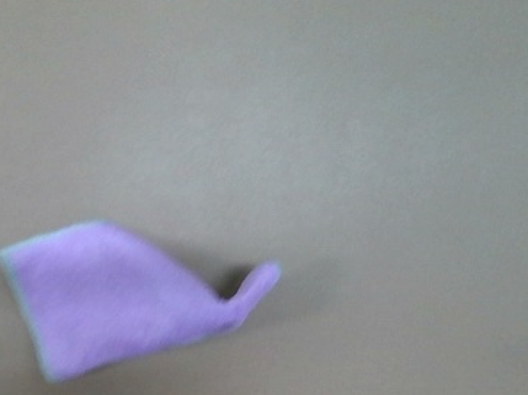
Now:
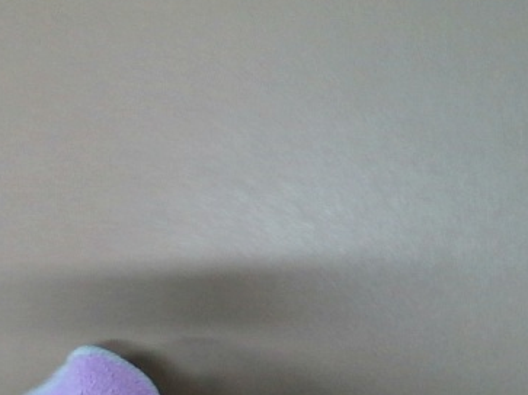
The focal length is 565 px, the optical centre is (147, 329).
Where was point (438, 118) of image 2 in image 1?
[343, 47]
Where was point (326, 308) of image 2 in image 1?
[282, 162]
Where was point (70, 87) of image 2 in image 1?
[121, 20]
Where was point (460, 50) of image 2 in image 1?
[354, 7]
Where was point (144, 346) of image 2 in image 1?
[171, 190]
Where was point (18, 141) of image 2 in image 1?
[85, 55]
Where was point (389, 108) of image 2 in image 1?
[316, 40]
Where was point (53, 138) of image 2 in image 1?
[110, 53]
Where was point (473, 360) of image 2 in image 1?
[363, 190]
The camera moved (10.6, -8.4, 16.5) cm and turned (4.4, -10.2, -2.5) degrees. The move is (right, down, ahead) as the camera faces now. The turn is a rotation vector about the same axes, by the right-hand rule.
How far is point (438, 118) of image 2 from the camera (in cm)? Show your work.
Match in image 1: (343, 47)
Lens distortion: small
With the camera's turn undone = (343, 47) rotated by (-4.4, 10.2, 2.5) degrees = (467, 90)
Disparity in x = 467 − 438 = 29 px
Pixels from centre = 467 − 147 = 320 px
Depth = (focal length × move right − pixels from centre × move ahead) ÷ disparity = (565 × 10.6 − 320 × 16.5) ÷ 29 = (5989 − 5280) ÷ 29 = 709 ÷ 29 = 24.4 cm
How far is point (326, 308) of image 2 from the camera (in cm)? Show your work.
Match in image 1: (282, 162)
Lens distortion: small
With the camera's turn undone = (282, 162) rotated by (-4.4, 10.2, 2.5) degrees = (397, 208)
Disparity in y = 208 − 308 = -100 px
Pixels from centre = 208 − 329 = -121 px
Depth = (focal length × move down − pixels from centre × move ahead) ÷ disparity = (565 × (-8.4) − (-121) × 16.5) ÷ (-100) = (-4746 − (-1996.5)) ÷ (-100) = -2749.5 ÷ (-100) = 27.5 cm
